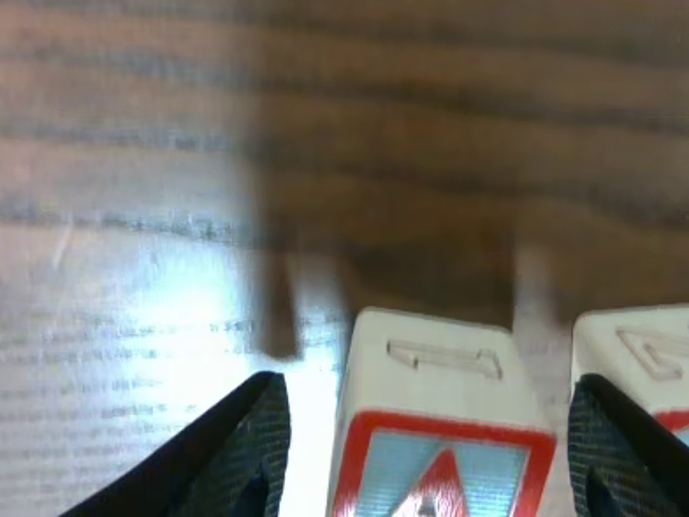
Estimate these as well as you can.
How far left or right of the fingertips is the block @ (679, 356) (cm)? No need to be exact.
4 cm to the right.

